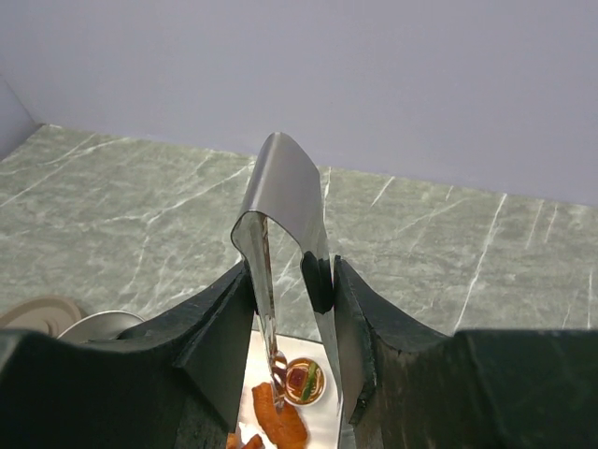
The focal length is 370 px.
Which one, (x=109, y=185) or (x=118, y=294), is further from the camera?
(x=109, y=185)

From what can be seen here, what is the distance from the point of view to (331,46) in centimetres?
42.4

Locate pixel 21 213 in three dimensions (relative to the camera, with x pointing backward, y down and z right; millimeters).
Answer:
(-521, -12, -408)

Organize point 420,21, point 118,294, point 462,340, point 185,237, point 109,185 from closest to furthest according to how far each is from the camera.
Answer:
point 462,340 → point 420,21 → point 118,294 → point 185,237 → point 109,185

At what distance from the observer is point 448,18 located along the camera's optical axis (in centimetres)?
36.3

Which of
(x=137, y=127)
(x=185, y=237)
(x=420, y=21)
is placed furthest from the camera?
(x=137, y=127)

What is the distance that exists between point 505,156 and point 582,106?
93mm

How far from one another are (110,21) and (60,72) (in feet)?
0.529

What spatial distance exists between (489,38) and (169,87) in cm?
41.8

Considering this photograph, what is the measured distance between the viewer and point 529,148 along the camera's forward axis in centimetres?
44.2

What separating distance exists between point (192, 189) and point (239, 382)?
1.475 feet

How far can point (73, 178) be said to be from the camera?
0.563m

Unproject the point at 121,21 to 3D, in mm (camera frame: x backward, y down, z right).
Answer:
(-476, -263, -242)

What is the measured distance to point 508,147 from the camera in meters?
0.448

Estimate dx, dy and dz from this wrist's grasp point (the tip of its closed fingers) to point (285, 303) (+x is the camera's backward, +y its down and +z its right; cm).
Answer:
(-26.0, 7.2, -1.7)

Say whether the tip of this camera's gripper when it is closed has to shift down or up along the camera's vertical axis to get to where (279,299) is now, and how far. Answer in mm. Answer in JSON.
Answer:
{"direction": "down", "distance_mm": 68}

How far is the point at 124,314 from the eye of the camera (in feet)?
1.170

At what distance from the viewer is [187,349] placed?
0.229 feet

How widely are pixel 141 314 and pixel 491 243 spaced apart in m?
0.417

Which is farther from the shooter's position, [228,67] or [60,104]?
[60,104]

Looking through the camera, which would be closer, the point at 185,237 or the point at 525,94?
the point at 525,94

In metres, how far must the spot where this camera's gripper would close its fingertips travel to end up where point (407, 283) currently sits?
0.296

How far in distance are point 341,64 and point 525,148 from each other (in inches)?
9.66

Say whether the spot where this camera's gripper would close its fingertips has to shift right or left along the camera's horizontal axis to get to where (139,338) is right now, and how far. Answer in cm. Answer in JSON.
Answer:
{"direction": "left", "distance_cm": 2.7}

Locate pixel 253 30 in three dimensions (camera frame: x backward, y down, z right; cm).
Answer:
(-43.5, -22.9, -6.2)

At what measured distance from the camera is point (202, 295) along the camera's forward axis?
10.5 cm

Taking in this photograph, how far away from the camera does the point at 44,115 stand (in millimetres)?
656
